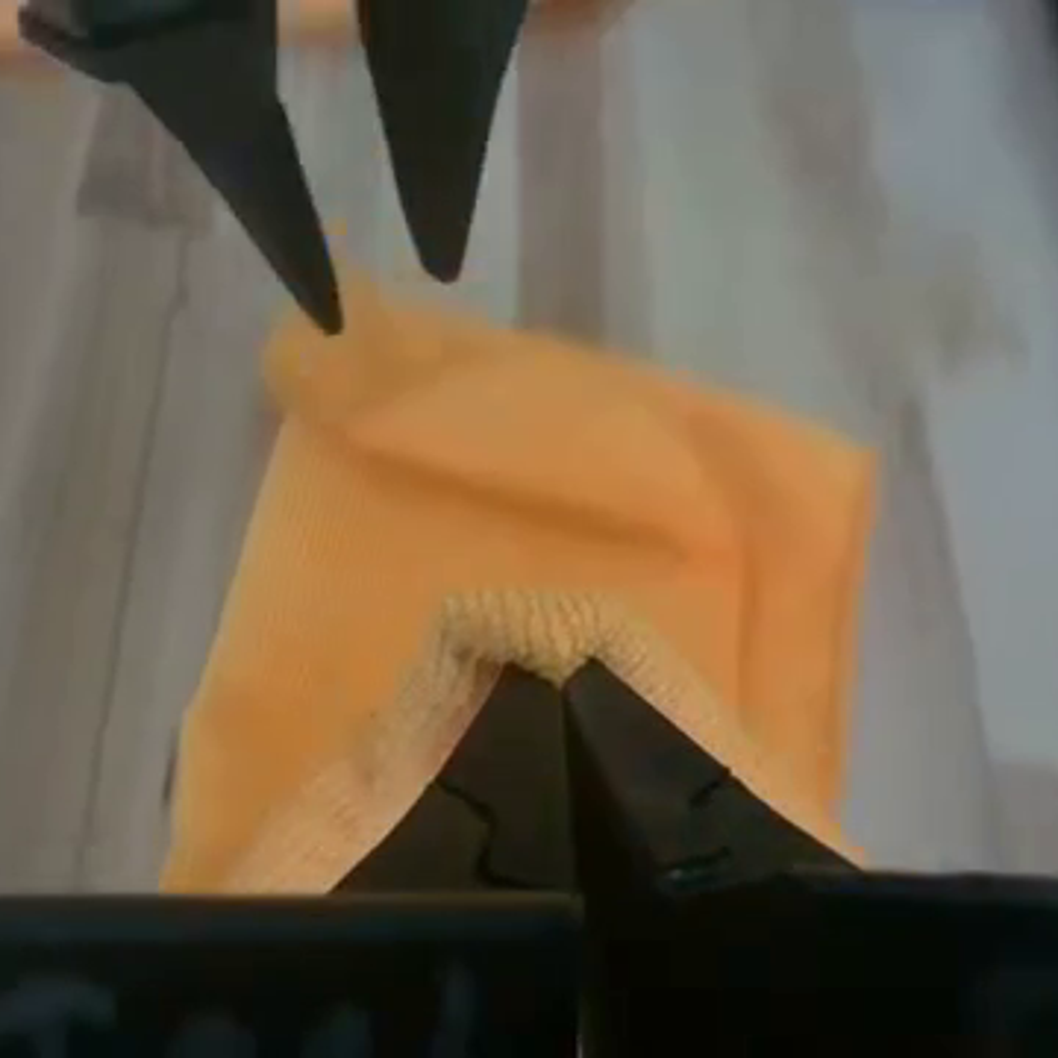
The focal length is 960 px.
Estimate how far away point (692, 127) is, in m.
0.332
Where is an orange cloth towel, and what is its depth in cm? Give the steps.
Pixel: (542, 509)
Opposite edges: (235, 585), (849, 637)
Size in pixels = √((849 - 235)² + (637 - 585)²) = 616 px
Physical size ≈ 16.5 cm
Distance from the camera = focal length · physical size / size in pixels = 960 · 16.5 / 616 = 25.7 cm
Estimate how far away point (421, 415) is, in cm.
25.7
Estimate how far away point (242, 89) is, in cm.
16.0
